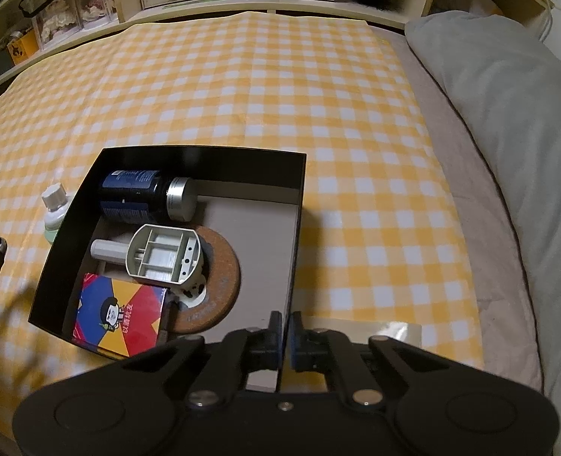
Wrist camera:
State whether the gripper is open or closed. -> Closed, or nearly closed
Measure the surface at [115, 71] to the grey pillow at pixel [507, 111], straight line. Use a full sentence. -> The actual distance between the surface at [115, 71] and the grey pillow at pixel [507, 111] is close to 0.612 metres.
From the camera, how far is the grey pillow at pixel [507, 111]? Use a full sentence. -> From where the picture was taken, the grey pillow at pixel [507, 111] is about 0.258 metres away.
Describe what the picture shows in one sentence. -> A black gripper is at the edge of an open dark box holding a dark bottle with a silver cap, a white and grey plastic object, a round brown disc and a colorful small box, all on a yellow and white checkered cloth beside a grey cushion.
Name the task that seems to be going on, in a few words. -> Possibly handling a box of items
